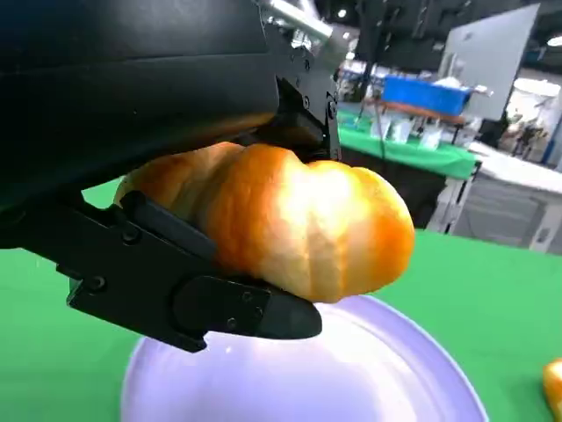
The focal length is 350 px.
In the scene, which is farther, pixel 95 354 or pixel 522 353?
pixel 522 353

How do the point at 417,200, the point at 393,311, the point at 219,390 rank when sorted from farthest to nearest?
the point at 417,200 → the point at 393,311 → the point at 219,390

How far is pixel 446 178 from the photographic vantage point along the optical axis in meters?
0.98

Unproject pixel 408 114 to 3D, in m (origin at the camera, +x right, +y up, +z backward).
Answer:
(0.363, 0.289, -1.017)

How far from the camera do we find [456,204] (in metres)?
1.01

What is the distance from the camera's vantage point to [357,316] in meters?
0.27

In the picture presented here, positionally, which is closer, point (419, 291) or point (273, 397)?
point (273, 397)

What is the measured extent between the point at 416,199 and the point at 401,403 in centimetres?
85.9

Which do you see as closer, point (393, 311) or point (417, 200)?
point (393, 311)

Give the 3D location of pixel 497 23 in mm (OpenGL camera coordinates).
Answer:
(812, 728, -1310)

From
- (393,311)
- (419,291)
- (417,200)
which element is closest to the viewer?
(393,311)

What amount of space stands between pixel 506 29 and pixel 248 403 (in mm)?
1543

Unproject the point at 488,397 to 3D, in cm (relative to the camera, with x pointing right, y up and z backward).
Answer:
(13.9, -12.8, -23.4)

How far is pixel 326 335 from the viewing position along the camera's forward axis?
254 mm

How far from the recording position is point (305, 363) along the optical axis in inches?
8.93

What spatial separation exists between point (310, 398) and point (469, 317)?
0.20m

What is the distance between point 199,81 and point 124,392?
0.16 metres

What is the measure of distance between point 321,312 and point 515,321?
20.5 cm

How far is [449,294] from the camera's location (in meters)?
0.36

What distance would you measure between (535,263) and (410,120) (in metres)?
0.64

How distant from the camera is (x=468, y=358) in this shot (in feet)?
0.88

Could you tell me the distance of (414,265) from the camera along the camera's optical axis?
0.41 m

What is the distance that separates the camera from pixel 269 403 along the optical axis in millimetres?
195
